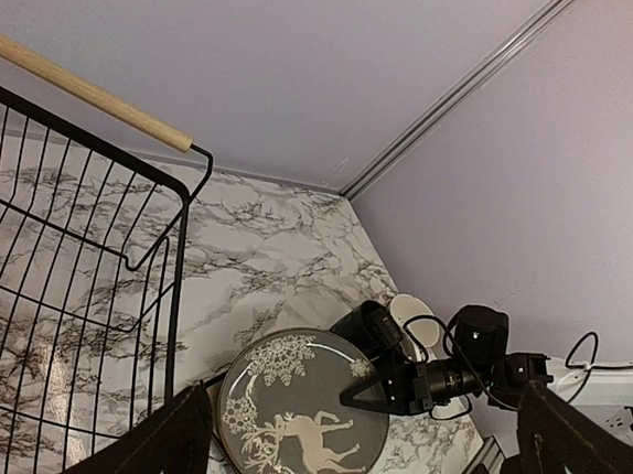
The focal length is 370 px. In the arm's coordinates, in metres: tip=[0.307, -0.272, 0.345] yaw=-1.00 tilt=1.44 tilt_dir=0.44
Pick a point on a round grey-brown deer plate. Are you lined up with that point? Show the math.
Round grey-brown deer plate: pixel (285, 423)
Where the gripper would land if lowered vertically: below the image
Gap right in the image ≈ 0.158 m
Gap up in the image ≈ 0.135 m
Image right, in the arm's axes = (cos(yaw), sin(yaw)) = (cos(-1.00), sin(-1.00)) = (0.540, -0.841)
Image up, in the arm's axes = (-sin(yaw), cos(yaw)) = (0.841, 0.540)
Move = gap right × image right + gap up × image up = 0.158 × (0.540, -0.841) + 0.135 × (0.841, 0.540) = (0.199, -0.060) m
Target = tip + move = (0.307, -0.272) + (0.199, -0.060) = (0.506, -0.332) m
Length of the move = √(0.199² + (-0.060)²) = 0.208 m
Lined up (within 0.02 m)? 0.208 ≥ 0.02, so no
